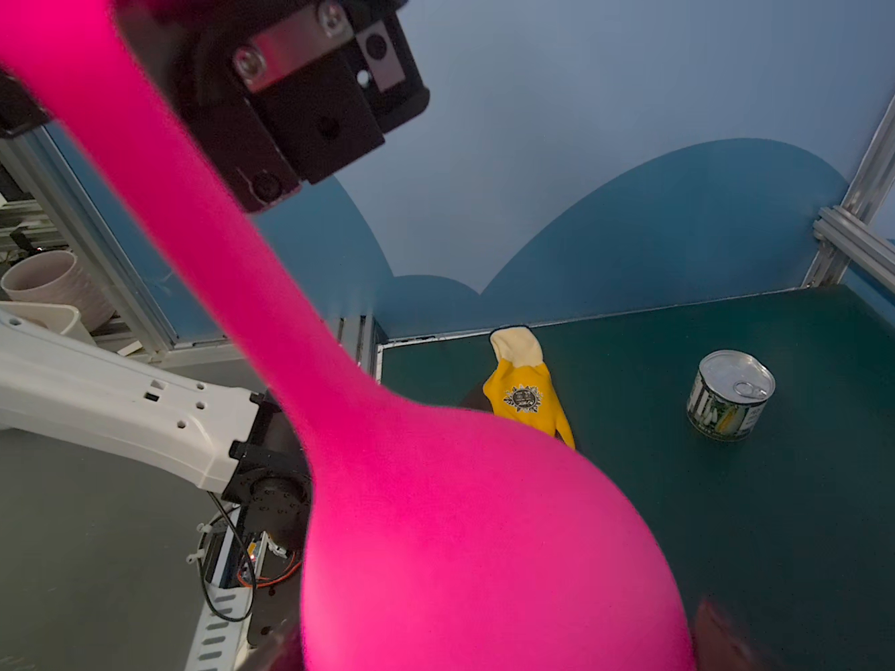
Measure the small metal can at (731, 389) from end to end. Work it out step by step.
Actual span ≈ 9.4 cm
Edges: (716, 438), (744, 353)
Span in the image = sqrt((744 - 716)^2 + (438 - 353)^2) = 89 px
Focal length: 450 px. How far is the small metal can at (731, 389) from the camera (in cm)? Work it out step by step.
Distance = focal length * actual span / span in the image = 450 * 9.4 / 89 = 47.5 cm
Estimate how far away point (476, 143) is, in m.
0.55
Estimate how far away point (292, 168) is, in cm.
12.1
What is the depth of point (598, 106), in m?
0.54
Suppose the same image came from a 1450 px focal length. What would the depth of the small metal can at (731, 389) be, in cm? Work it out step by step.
Distance = focal length * actual span / span in the image = 1450 * 9.4 / 89 = 153.1 cm
